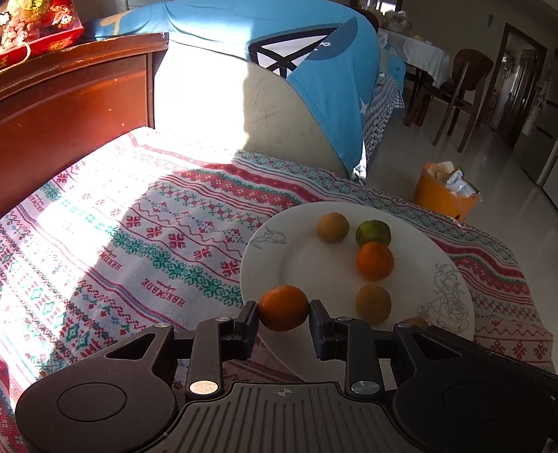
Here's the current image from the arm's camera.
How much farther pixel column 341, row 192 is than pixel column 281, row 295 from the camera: 7.3 inches.
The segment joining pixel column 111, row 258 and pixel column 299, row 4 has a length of 13.2 inches.
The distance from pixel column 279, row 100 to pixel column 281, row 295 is 10.5 inches.
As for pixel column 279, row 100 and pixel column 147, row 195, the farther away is pixel column 279, row 100.
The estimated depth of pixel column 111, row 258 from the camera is 8.0 inches.
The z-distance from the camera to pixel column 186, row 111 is 15.0 inches.
